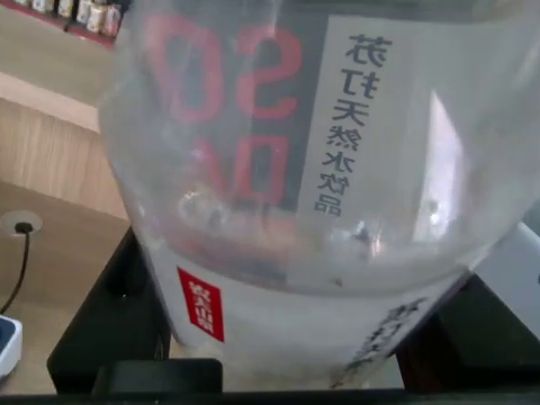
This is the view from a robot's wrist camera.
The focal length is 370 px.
**how far behind point column 12, row 309, depth-wise, is point column 96, row 161? Use inches. Roughly is fine.**
5 inches.

**Is it point column 9, row 249 or point column 99, row 223 that's farther from the camera?**
Point column 99, row 223.

**the depth at point column 45, row 316? Use inches. Roughly is fine.**
17 inches.

**What distance separates point column 62, row 152 from the camera? Use inches. Roughly is fine.**
21 inches.

**Checking: how far is point column 24, row 123 from my camera right now? Use inches. Roughly is fine.**
20 inches.

